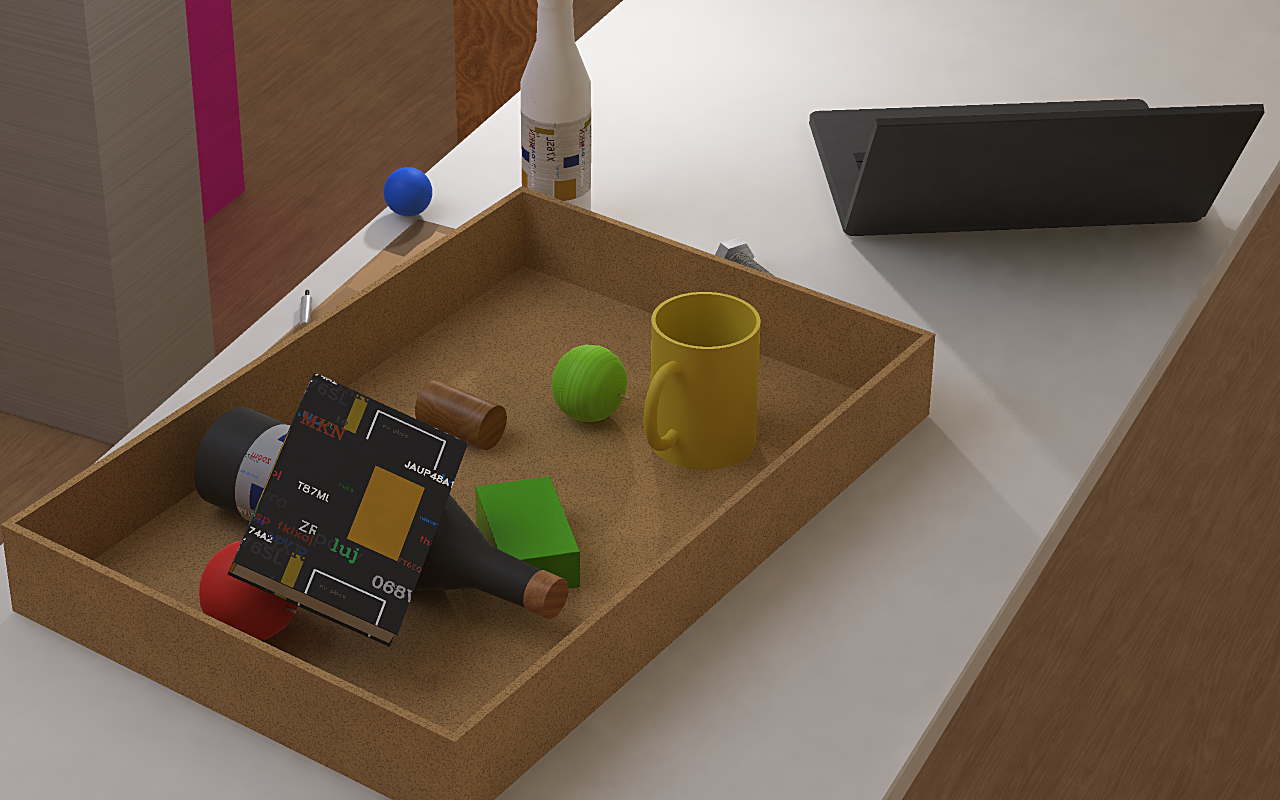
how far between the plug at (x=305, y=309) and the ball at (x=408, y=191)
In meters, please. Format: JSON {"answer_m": 0.18}
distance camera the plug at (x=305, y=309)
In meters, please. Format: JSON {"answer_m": 2.36}
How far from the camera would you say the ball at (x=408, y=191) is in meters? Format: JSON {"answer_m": 2.48}
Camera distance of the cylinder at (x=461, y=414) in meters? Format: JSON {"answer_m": 2.19}
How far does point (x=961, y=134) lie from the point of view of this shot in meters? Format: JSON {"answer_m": 2.33}
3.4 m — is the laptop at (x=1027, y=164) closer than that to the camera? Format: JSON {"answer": true}
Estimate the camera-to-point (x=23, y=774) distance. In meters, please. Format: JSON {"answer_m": 1.89}
